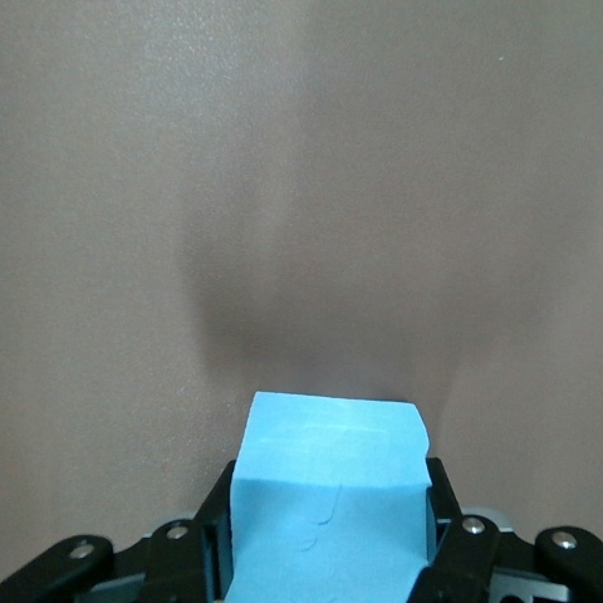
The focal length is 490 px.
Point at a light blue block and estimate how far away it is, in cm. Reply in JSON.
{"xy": [329, 484], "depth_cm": 12.5}
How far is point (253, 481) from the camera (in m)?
0.12
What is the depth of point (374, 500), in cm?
12.5
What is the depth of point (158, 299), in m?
0.17
